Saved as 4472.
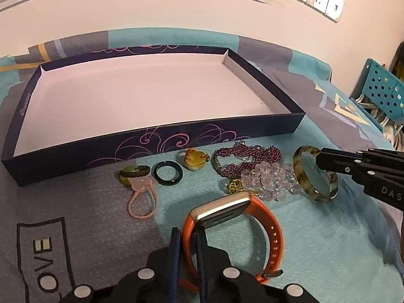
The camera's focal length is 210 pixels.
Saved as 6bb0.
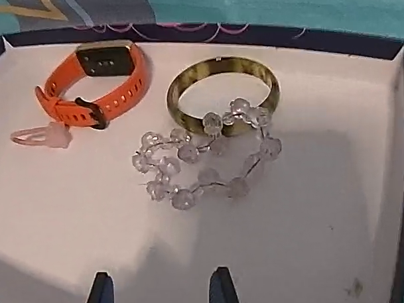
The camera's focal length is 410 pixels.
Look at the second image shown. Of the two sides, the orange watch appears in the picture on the left.
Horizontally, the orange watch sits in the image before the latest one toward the right.
